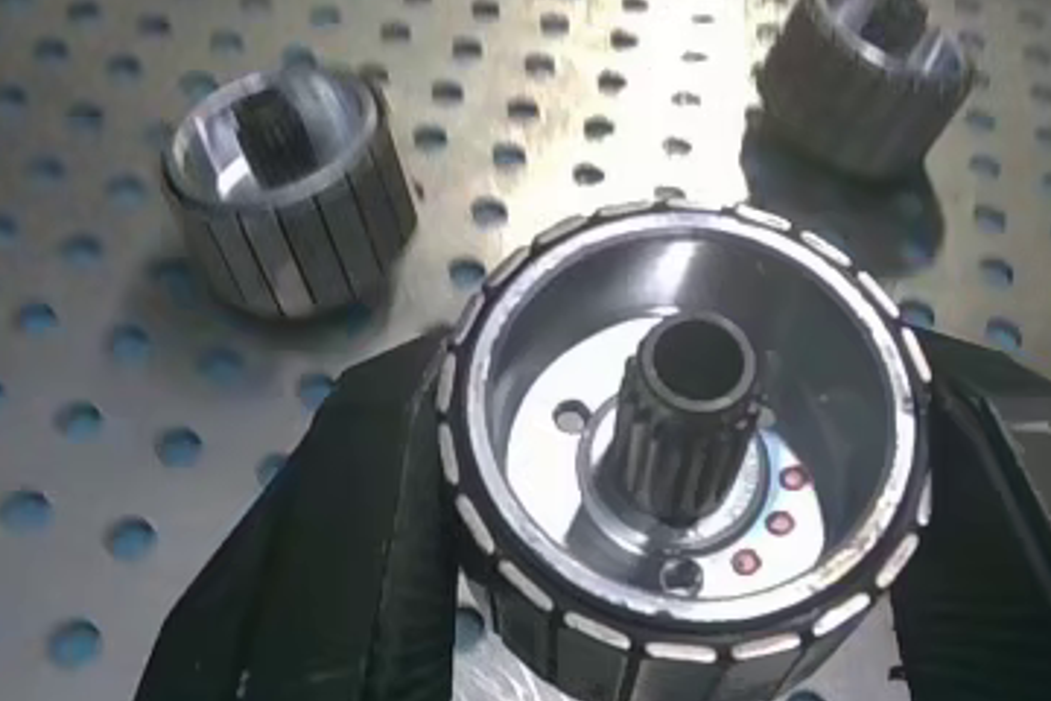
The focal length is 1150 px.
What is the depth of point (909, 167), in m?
0.226
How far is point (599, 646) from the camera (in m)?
0.084
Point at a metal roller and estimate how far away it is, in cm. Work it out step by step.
Location: (284, 176)
Edge pixels: (253, 74), (324, 312)
Apparent span = √((324 − 253)² + (312 − 74)²) = 248 px
Actual span ≈ 4.1 cm
Distance from the camera = focal length × actual span ÷ apparent span = 1150 × 4.1 ÷ 248 = 19.0 cm
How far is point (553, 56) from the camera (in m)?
0.242
